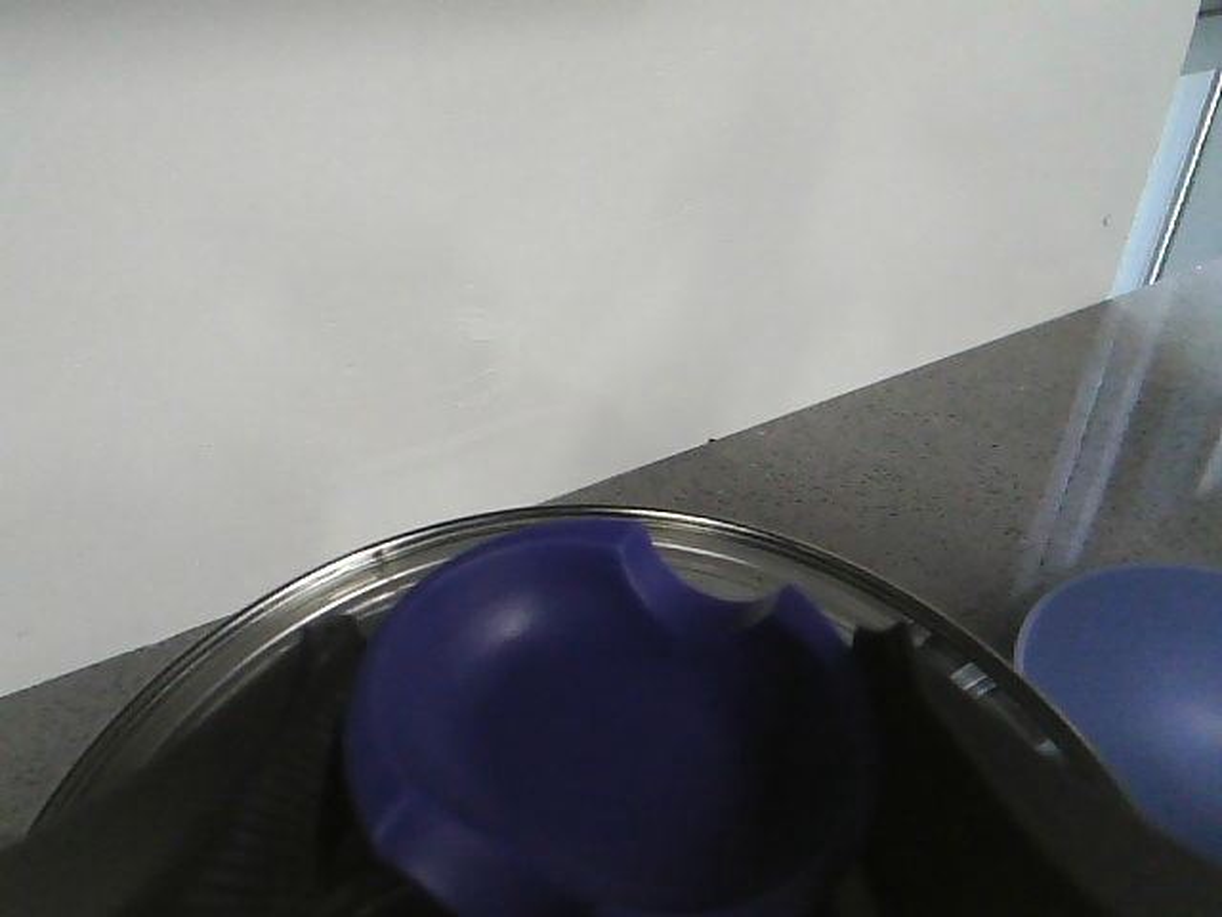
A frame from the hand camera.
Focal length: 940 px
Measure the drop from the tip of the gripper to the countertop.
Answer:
~21.0 cm
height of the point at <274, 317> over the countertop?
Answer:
~13.3 cm
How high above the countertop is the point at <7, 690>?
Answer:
~0.0 cm
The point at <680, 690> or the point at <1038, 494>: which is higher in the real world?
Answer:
the point at <680, 690>
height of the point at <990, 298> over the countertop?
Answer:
~3.6 cm
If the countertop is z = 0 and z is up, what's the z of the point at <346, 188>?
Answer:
~17.8 cm
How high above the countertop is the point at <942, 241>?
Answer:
~8.9 cm
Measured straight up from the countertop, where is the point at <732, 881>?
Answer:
~20.5 cm
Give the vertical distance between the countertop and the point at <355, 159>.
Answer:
~18.8 cm
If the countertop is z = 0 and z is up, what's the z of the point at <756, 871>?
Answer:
~20.5 cm
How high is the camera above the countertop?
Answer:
~30.2 cm
